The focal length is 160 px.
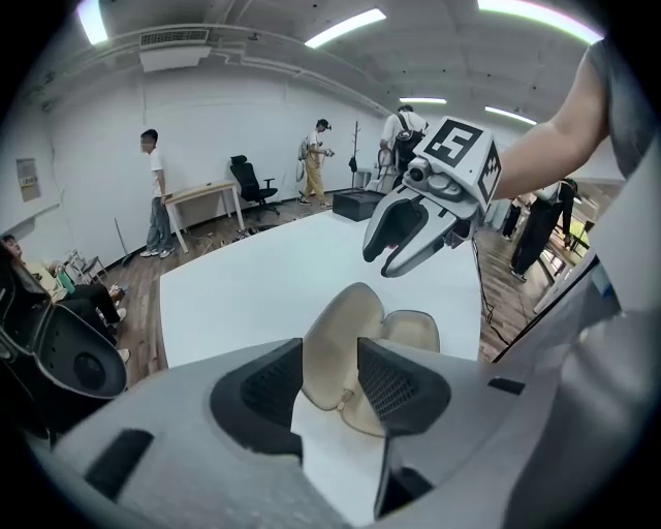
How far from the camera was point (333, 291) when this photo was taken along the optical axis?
297 mm

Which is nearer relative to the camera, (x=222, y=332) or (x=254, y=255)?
(x=222, y=332)

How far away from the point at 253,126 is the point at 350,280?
11.598 feet

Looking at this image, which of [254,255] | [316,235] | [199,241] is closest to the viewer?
[254,255]

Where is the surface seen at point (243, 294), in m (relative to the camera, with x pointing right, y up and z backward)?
(-0.168, -0.063, -0.276)

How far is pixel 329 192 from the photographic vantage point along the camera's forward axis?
4.184 metres

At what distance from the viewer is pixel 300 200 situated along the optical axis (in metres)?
3.530

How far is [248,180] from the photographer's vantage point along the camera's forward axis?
2411 millimetres

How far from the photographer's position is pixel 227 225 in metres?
2.439

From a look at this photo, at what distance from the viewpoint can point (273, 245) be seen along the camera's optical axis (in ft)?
1.384

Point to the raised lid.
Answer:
(345,336)

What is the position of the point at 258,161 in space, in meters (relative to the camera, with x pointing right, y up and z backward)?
(-1.428, 2.023, -2.642)

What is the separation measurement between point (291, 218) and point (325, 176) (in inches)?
80.23

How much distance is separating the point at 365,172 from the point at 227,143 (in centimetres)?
401.5

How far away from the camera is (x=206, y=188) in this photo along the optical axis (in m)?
1.603

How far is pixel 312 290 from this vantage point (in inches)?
11.68

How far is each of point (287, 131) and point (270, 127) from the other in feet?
1.329

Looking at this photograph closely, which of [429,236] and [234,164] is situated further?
[234,164]
